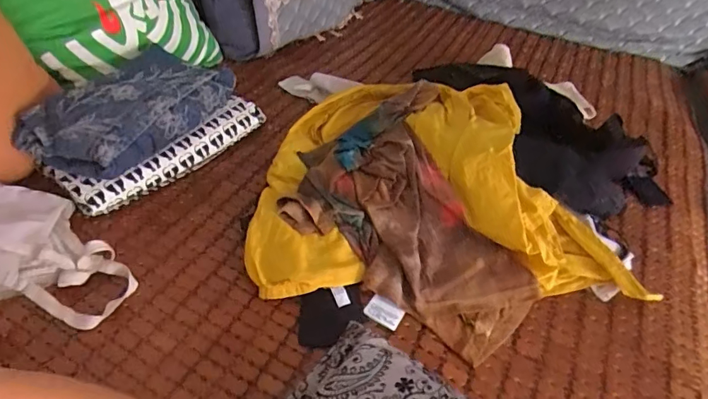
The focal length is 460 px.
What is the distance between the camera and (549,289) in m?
0.58

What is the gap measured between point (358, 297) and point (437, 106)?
1.253 ft

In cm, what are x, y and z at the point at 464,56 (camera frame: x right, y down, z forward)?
(27.1, -35.2, 113.4)

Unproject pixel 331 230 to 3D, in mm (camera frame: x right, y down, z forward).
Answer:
(-29, 41, 604)

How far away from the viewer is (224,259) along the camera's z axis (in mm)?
594

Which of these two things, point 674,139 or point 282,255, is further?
point 674,139

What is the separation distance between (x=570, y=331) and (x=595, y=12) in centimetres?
99.1

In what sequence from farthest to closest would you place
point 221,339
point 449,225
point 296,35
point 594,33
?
point 594,33 → point 296,35 → point 449,225 → point 221,339

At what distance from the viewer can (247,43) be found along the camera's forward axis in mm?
958

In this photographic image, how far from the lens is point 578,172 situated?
25.62 inches

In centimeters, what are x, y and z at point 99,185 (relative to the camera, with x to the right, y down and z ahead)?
(-34.2, -1.9, 61.8)

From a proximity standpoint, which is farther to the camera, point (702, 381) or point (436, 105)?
point (436, 105)

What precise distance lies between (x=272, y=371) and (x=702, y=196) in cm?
78.0

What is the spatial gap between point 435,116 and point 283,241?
32.6 centimetres

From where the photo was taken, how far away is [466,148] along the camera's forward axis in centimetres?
67.2

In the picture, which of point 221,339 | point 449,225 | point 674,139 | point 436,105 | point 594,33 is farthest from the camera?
point 594,33

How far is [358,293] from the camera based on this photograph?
1.851ft

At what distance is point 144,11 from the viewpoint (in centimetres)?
77.4

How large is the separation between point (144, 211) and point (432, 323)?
419 mm

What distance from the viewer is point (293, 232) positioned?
593mm

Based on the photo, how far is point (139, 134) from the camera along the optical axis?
0.61 meters

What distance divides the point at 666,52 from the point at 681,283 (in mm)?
854

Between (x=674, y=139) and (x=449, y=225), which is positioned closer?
(x=449, y=225)
